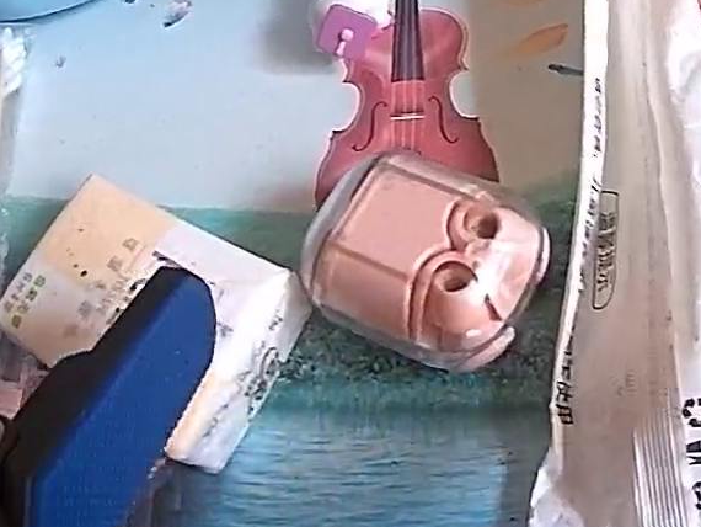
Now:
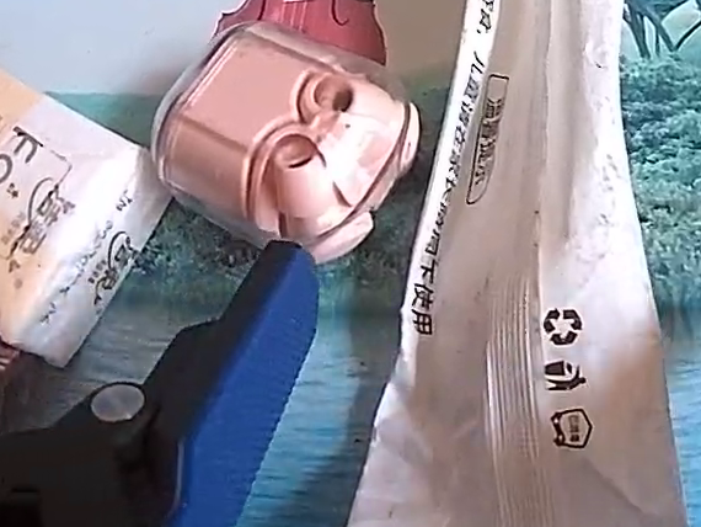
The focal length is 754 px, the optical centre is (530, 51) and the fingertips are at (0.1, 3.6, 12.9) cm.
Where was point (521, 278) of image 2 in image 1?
[658, 375]
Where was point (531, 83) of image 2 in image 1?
[646, 200]
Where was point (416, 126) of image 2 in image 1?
[547, 244]
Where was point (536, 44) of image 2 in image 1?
[646, 164]
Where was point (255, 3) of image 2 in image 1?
[363, 121]
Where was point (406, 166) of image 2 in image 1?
[540, 280]
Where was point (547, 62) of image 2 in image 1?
[660, 181]
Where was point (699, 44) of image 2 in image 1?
out of view
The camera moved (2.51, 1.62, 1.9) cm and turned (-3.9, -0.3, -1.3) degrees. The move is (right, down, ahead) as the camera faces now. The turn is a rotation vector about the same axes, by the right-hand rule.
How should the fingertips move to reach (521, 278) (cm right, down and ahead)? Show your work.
Same point in image 1: (658, 375)
Lens distortion: too large to triangulate
Estimated depth ≈ 11.5 cm
Right of the camera = (x - centre x) × depth / focal length = (521 - 530) × 11.5 / 754 = -0.1 cm
Down from the camera = (y - centre y) × depth / focal length = (278 - 51) × 11.5 / 754 = 3.5 cm
From the fingertips = (right, down, depth) - fingertips = (-0.1, 3.5, 11.5) - (0.1, 3.6, 12.9) = (-0.2, -0.1, -1.4) cm
Between the fingers? yes
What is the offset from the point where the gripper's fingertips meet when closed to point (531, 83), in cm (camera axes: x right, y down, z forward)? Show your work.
Same point in image 1: (646, 200)
Lens distortion: small
Without the rotation = (646, 200) rotated by (3.9, 0.3, 1.3) degrees = (646, 150)
Disparity in x = 646 - 531 = 115 px
Pixels from centre = 646 - 530 = 116 px
Depth = (focal length × move right - pixels from centre × move ahead) / disparity = (754 × 2.51 - 116 × 1.9) / 115 = (1892.54 - 220.4) / 115 = 1672.14 / 115 = 14.5 cm
Right of the camera = (x - centre x) × depth / focal length = (531 - 530) × 14.5 / 754 = 0.0 cm
Down from the camera = (y - centre y) × depth / focal length = (83 - 51) × 14.5 / 754 = 0.6 cm
From the fingertips = (right, down, depth) - fingertips = (0.0, 0.6, 14.5) - (0.1, 3.6, 12.9) = (-0.1, -3.0, 1.6) cm
Between the fingers? no
